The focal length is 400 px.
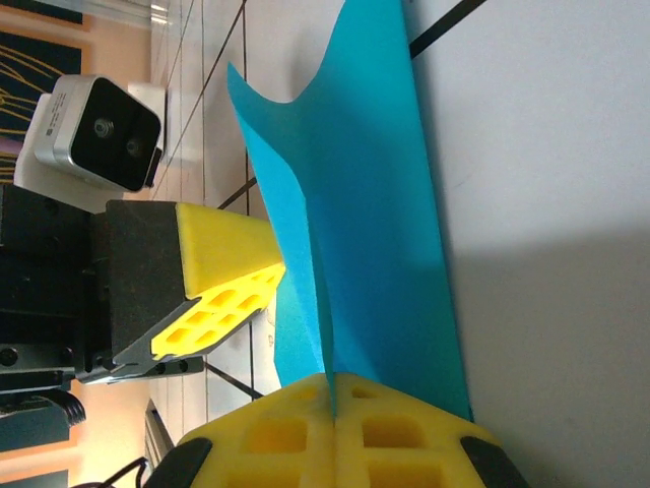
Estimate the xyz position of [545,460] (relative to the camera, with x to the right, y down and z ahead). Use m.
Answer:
(0.035, 0.034, 0.063)

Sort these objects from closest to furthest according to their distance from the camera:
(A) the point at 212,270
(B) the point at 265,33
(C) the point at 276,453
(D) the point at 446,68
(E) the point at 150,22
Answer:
(C) the point at 276,453 < (D) the point at 446,68 < (A) the point at 212,270 < (B) the point at 265,33 < (E) the point at 150,22

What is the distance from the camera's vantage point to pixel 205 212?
0.137 meters

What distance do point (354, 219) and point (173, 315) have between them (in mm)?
68

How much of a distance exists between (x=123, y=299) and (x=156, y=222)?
28 mm

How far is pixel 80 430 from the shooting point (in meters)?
0.631

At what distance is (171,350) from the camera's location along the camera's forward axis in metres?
0.148

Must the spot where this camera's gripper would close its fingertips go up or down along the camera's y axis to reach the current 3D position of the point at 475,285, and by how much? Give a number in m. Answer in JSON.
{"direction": "up", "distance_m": 0.027}

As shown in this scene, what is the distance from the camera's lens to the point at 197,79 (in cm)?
32.1

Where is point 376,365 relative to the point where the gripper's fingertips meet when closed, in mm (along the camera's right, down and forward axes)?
(11, -6, 6)

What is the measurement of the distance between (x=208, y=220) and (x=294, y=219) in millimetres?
38

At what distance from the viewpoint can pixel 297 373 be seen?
0.132m

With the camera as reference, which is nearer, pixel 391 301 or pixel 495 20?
pixel 495 20

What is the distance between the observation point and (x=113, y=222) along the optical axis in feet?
0.466

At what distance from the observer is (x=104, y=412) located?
2.127 feet

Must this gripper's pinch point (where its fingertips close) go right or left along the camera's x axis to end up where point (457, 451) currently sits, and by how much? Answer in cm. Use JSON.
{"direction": "right", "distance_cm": 1.8}

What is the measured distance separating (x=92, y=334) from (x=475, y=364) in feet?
0.437

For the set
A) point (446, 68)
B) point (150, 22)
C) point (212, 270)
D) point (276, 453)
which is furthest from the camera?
point (150, 22)

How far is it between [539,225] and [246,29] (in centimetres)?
19.5

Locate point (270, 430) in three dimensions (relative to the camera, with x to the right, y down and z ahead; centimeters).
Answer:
(-1.0, 3.2, 7.1)

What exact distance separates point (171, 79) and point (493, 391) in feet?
1.589

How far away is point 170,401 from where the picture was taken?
1.401 feet

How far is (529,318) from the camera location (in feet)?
0.217

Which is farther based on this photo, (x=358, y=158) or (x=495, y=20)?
(x=358, y=158)

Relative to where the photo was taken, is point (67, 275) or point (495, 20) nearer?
point (495, 20)

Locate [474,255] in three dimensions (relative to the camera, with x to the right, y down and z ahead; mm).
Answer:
(29, 1, 77)

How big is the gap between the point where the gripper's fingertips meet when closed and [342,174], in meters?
0.057
